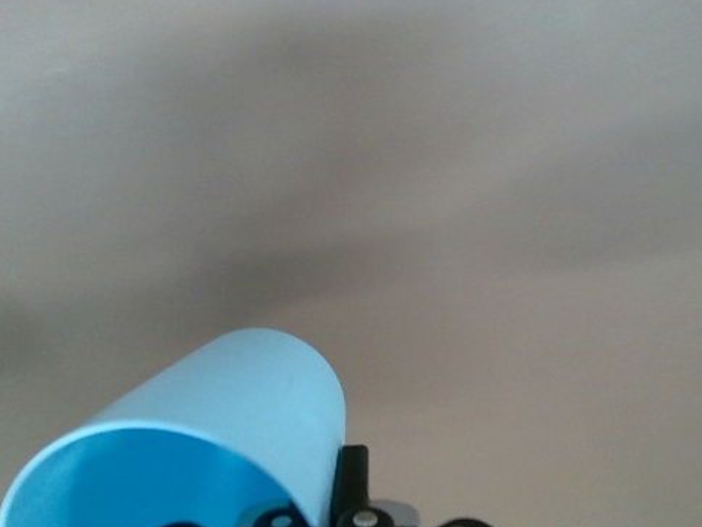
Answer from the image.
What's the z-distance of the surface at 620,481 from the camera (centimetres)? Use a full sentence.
The depth of the surface at 620,481 is 39.0 centimetres.

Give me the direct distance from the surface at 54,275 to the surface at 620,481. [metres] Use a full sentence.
The distance separating the surface at 54,275 and the surface at 620,481 is roughly 0.408 metres.

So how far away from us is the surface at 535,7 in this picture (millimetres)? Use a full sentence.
Seen from the camera, the surface at 535,7 lies at a depth of 262 millimetres.

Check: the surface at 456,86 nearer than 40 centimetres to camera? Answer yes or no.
yes

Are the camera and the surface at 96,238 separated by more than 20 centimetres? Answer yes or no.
yes

